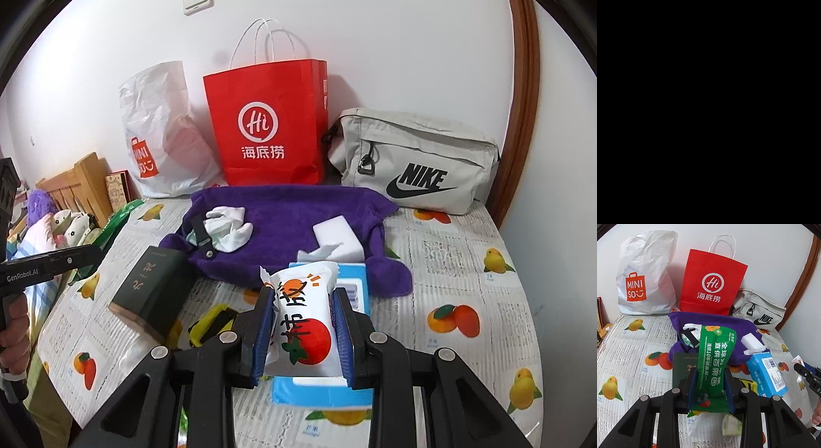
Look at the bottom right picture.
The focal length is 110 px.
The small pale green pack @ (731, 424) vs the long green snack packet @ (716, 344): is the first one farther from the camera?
Yes
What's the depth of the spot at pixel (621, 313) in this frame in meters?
0.333 m
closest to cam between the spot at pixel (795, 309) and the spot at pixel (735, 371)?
The spot at pixel (735, 371)
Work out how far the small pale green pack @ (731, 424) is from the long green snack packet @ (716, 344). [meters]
0.189 m
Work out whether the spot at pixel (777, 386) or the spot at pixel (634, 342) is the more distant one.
The spot at pixel (634, 342)
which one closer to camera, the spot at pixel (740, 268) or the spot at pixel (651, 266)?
The spot at pixel (651, 266)
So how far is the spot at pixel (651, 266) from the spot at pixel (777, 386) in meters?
0.511 m
